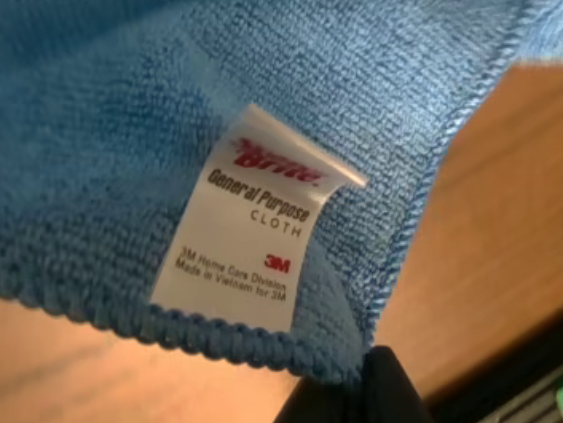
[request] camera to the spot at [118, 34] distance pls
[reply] 11.5 cm
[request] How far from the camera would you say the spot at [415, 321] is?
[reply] 20.5 cm
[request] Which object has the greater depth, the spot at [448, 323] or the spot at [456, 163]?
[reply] the spot at [448, 323]
